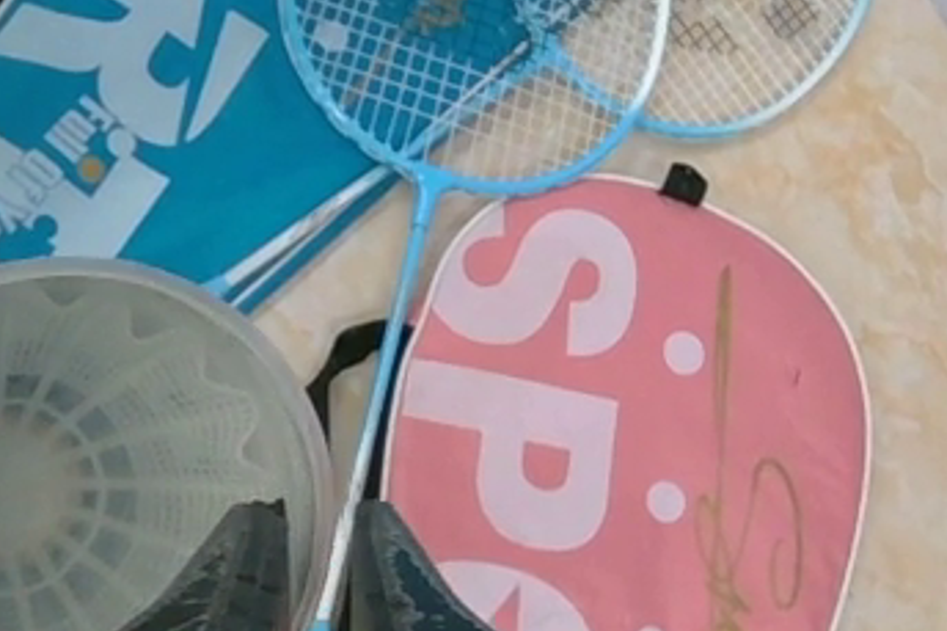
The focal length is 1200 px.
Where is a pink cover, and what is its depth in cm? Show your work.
Position in the image: (629, 422)
Endpoints: (401, 384), (856, 536)
Apparent size = √((856 − 401)² + (536 − 384)²) = 480 px
True size ≈ 23.0 cm
Distance from the camera = focal length × true size / apparent size = 1200 × 23.0 / 480 = 57.5 cm
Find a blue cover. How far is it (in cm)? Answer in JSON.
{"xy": [125, 139], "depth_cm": 55.2}
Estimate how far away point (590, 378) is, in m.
0.554
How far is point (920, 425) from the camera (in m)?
0.621
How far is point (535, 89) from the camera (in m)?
0.613
